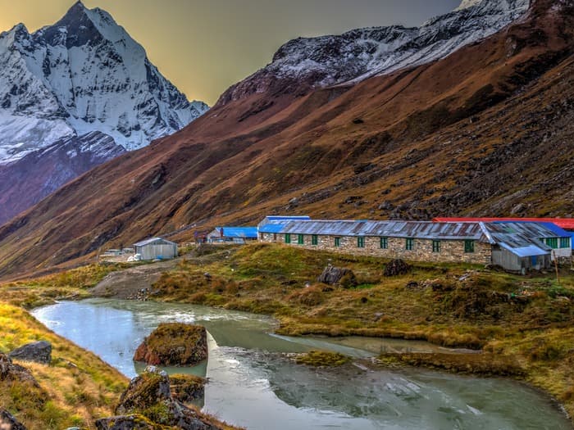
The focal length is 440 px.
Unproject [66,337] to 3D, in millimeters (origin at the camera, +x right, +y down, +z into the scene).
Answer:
(-16415, 9123, 32969)

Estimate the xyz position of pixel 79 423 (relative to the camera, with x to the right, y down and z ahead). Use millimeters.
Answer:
(-5330, 5347, 11333)

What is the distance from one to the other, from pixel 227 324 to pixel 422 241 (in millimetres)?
22327

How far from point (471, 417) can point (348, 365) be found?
833 centimetres

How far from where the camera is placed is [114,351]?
2931 cm

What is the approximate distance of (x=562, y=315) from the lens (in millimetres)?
30021

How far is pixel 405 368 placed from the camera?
25.0 m

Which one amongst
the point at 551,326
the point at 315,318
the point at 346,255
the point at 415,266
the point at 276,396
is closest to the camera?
the point at 276,396

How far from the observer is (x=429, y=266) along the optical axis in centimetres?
4323

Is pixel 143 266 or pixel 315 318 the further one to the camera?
pixel 143 266

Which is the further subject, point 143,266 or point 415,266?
point 143,266

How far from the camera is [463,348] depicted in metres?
28.3

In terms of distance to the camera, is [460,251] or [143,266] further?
[143,266]

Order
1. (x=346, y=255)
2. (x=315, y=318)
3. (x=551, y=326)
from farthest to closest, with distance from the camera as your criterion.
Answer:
(x=346, y=255), (x=315, y=318), (x=551, y=326)

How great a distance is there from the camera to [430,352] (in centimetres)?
2772

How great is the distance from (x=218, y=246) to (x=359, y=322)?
40491 millimetres

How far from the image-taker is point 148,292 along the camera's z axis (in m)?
53.3

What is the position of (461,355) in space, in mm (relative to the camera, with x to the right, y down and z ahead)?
(10782, 8682, 26927)

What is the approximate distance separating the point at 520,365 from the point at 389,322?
11.1 m

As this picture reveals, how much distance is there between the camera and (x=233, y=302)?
4576 centimetres

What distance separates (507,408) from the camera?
19.5 metres

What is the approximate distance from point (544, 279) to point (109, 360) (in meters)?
34.4

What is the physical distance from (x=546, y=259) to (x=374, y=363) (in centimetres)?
2589
